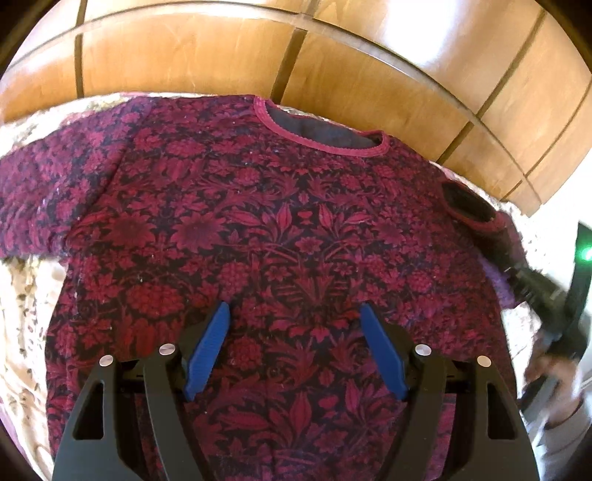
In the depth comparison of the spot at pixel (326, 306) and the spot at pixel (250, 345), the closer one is the spot at pixel (250, 345).
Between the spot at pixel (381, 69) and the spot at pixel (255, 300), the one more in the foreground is the spot at pixel (255, 300).
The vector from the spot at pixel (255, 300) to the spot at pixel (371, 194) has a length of 13.2cm.
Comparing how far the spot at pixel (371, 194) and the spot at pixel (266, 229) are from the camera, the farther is the spot at pixel (371, 194).
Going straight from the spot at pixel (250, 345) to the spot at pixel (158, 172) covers 12.8cm.
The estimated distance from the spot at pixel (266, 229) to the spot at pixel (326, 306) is 5.7cm.
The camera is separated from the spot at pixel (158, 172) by 13.2cm.
